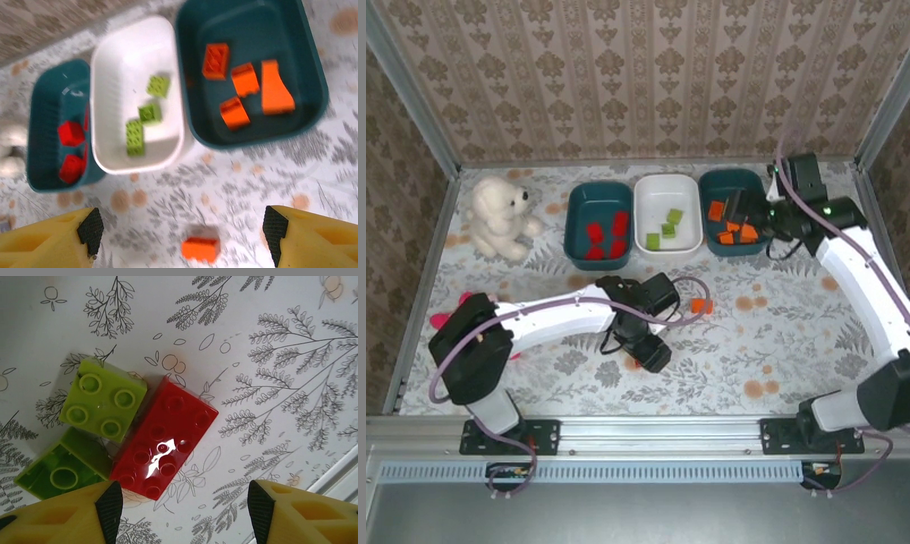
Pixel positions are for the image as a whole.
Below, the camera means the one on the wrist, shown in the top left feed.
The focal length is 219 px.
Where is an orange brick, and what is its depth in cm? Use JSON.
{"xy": [200, 248], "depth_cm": 29.3}
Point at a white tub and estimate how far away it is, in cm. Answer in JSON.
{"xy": [128, 61], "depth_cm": 42.3}
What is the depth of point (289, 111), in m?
0.29
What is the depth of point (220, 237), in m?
0.32
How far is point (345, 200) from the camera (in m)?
0.26
